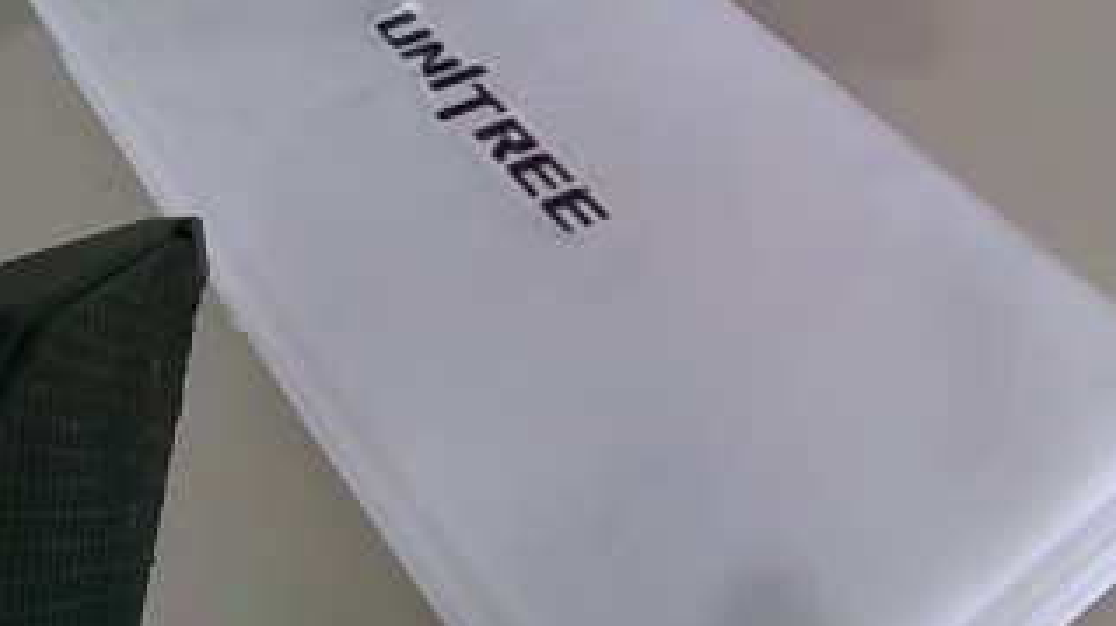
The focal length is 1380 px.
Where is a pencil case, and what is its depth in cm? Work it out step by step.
Position in the image: (620, 347)
Endpoints: (330, 457), (846, 95)
Apparent span = √((846 − 330)² + (457 − 95)²) = 630 px
Real span ≈ 9.2 cm
Distance = focal length × real span ÷ apparent span = 1380 × 9.2 ÷ 630 = 20.2 cm
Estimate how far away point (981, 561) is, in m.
0.16
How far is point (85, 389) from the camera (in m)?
0.08
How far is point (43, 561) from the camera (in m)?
0.07
